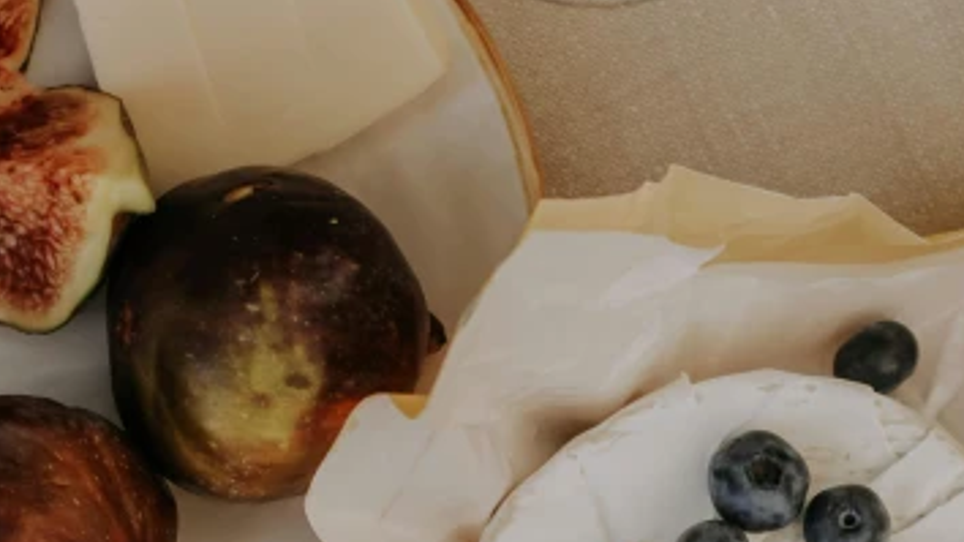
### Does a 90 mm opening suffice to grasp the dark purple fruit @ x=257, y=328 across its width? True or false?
true

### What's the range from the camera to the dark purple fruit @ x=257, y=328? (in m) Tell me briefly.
Looking through the camera, the dark purple fruit @ x=257, y=328 is about 0.39 m away.

